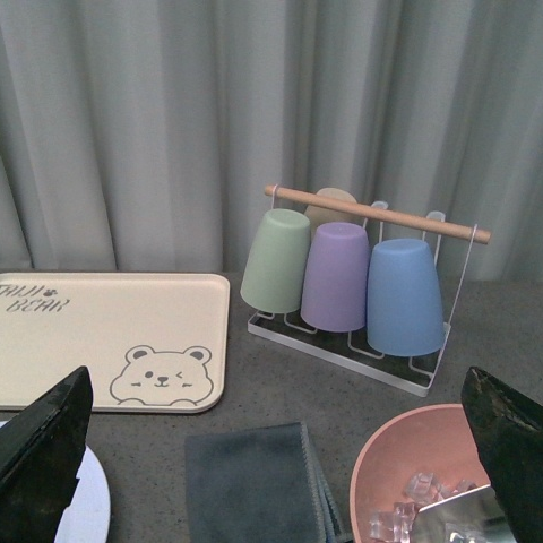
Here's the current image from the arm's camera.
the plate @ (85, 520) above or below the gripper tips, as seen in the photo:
below
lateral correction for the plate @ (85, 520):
left
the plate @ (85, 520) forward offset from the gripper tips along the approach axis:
133 mm
